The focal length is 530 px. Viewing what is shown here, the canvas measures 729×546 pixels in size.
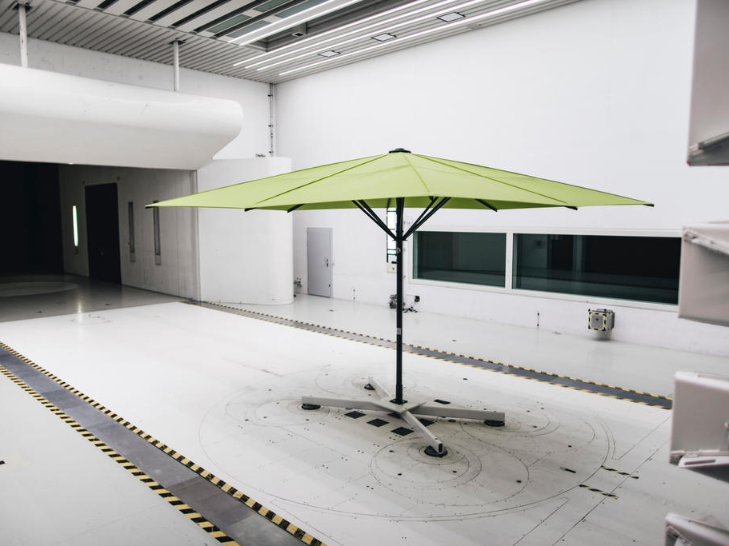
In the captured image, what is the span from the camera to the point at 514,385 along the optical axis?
695cm

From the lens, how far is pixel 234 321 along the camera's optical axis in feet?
35.8

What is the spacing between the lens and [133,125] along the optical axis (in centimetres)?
994

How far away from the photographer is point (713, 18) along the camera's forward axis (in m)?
2.07

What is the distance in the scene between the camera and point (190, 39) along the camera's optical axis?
1127 centimetres

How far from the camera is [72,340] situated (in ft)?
30.1

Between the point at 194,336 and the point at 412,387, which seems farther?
the point at 194,336

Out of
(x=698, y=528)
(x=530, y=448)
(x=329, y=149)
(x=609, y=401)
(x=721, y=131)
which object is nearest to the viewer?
(x=721, y=131)

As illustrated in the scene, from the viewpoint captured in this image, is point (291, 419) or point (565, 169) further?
point (565, 169)

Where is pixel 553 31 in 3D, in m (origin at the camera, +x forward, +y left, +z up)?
(9.68, -3.44, 4.41)

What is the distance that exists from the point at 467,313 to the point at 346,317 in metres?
2.59

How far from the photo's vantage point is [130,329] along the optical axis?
10.1 meters

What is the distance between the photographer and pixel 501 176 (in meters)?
5.01

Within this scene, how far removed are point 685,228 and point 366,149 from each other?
36.9 feet

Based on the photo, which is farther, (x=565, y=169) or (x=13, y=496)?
(x=565, y=169)

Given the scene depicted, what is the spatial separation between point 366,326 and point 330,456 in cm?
577

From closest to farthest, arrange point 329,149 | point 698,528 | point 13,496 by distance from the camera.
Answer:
point 698,528 → point 13,496 → point 329,149

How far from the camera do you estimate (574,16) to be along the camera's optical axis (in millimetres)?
9402

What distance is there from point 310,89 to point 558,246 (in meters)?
8.09

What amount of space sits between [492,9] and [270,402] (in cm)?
810

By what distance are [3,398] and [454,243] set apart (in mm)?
9264

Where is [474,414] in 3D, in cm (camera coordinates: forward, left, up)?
(558, -116, -150)

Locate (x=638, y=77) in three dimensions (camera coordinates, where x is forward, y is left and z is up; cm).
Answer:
(873, -449, 322)
